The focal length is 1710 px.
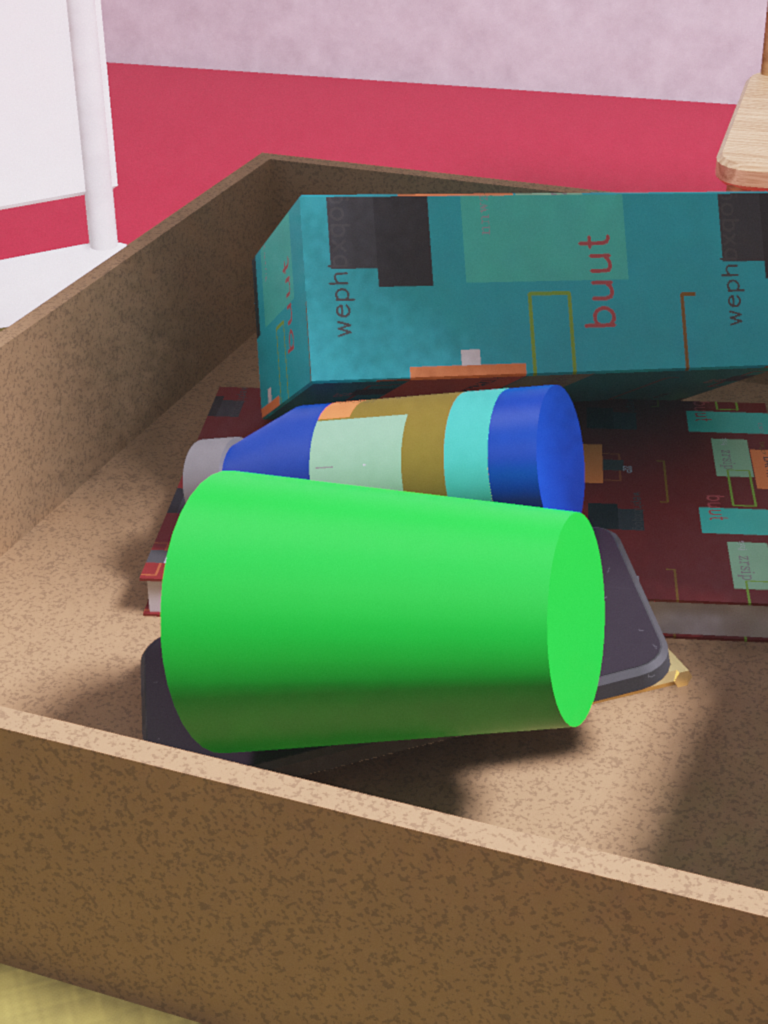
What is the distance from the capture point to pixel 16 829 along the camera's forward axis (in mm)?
397

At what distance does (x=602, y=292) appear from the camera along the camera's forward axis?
1.900 feet

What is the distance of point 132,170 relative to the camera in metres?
3.410

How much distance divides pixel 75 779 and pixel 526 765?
15.1cm

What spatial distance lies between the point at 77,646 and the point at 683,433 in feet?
0.782

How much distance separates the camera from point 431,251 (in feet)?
1.856

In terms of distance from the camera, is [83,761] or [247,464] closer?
[83,761]

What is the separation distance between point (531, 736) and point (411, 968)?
0.446ft

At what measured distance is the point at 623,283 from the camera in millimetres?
581

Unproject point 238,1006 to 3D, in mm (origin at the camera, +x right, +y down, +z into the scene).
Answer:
(-34, 115, 397)

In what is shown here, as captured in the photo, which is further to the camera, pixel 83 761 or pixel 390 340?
pixel 390 340

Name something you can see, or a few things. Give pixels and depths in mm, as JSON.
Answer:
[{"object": "box", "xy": [511, 295], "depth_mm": 571}]

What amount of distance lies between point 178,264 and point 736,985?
41.6 cm

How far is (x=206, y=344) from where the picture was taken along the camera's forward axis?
0.711 meters

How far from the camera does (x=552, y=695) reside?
405 mm

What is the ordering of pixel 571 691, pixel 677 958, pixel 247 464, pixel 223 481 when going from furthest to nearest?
1. pixel 247 464
2. pixel 223 481
3. pixel 571 691
4. pixel 677 958

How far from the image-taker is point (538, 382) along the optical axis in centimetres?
59.1

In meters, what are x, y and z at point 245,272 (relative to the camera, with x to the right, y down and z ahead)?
(-0.060, -0.103, 0.735)
